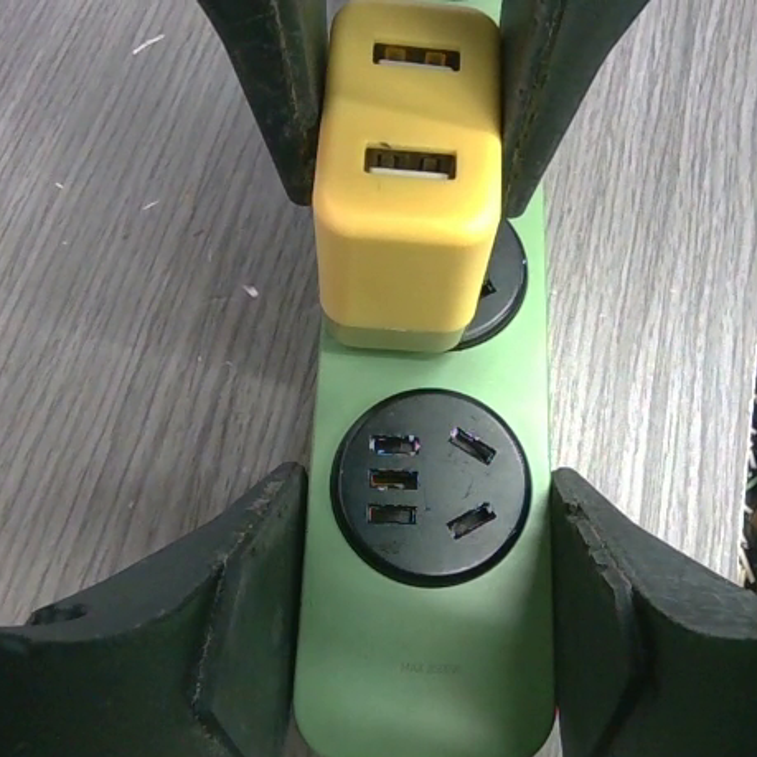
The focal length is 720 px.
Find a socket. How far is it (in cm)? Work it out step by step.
Pixel: (432, 503)
Edges: (361, 417), (501, 557)
Size in the image = √((501 - 361)² + (557 - 417)²) = 198 px
True size ≈ 3.4 cm
Depth = focal length × true size / size in the image = 720 × 3.4 / 198 = 12.4 cm
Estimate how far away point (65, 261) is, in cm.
16.4
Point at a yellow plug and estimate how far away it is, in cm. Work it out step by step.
Pixel: (408, 172)
Edges: (315, 175), (500, 175)
Size in the image = 500 - 315 = 185 px
True size ≈ 2.5 cm
Depth = focal length × true size / size in the image = 720 × 2.5 / 185 = 9.7 cm
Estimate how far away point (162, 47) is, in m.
0.186
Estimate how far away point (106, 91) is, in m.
0.180
